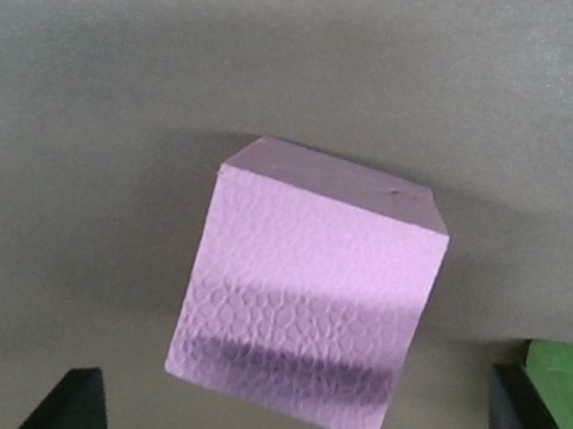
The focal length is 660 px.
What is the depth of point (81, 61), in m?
0.228
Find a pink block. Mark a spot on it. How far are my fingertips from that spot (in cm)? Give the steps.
Where the fingertips would meet: pixel (298, 374), depth ≈ 16.4 cm
Pink block: pixel (321, 250), depth ≈ 16.5 cm
Ahead = object depth - fingertip depth = 16.5 - 16.4 = 0.1 cm
Right of the fingertips ≈ 0.6 cm
Down from the fingertips ≈ -3.1 cm
Total distance = √(ahead² + right² + down²) = √(0.1² + 0.6² + (-3.1)²) = 3.2 cm
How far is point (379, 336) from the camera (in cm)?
16.7
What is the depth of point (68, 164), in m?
0.233
